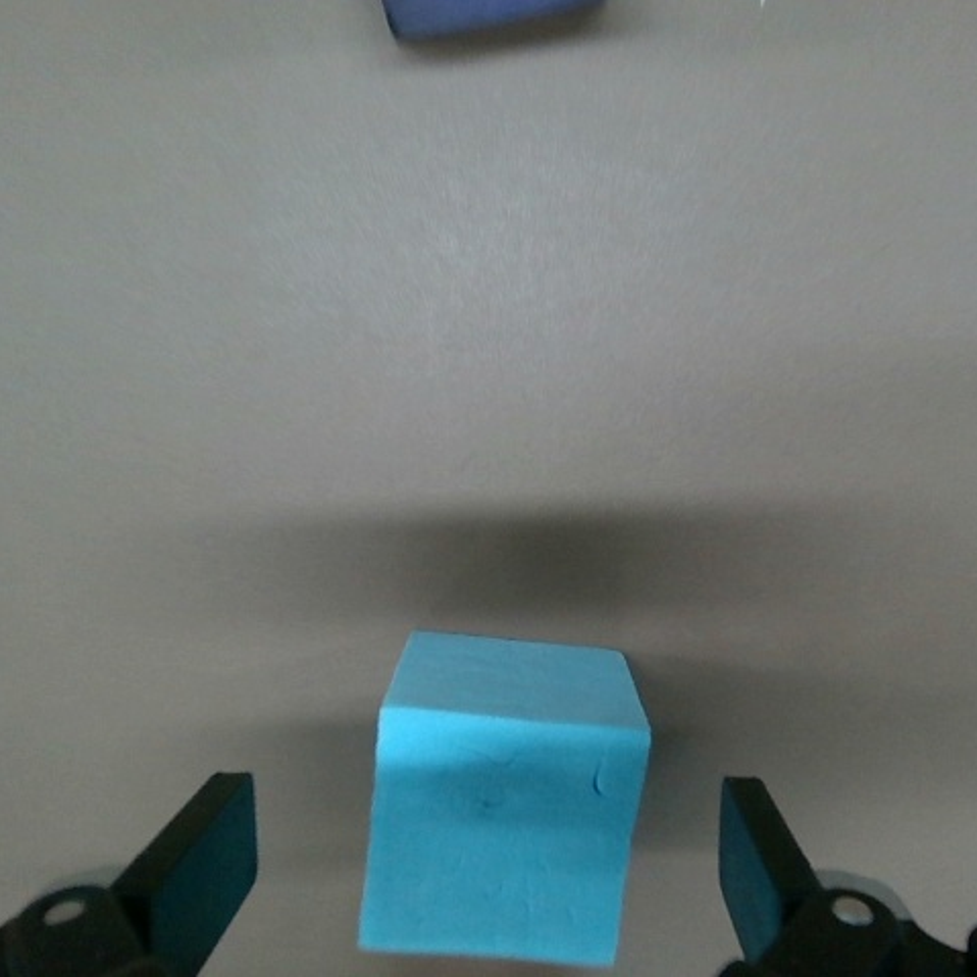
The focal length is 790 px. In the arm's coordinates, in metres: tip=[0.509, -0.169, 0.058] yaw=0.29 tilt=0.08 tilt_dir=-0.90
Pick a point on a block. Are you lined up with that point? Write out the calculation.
Block: at (515, 743)
Where the gripper would land: (492, 770)
Offset right in the image ≈ 0.005 m
Offset up in the image ≈ 0.006 m
Image right, in the arm's axes = (cos(yaw), sin(yaw)) = (cos(0.29), sin(0.29)) = (0.958, 0.286)
Image up, in the arm's axes = (-sin(yaw), cos(yaw)) = (-0.286, 0.958)
Move = offset right × image right + offset up × image up = 0.005 × (0.958, 0.286) + 0.006 × (-0.286, 0.958) = (0.003, 0.007) m
Goal = tip + move = (0.509, -0.169) + (0.003, 0.007) = (0.512, -0.162) m
Length of the move = √(0.003² + 0.007²) = 0.008 m
Lined up (within 0.02 m)? 0.008 < 0.02, so yes
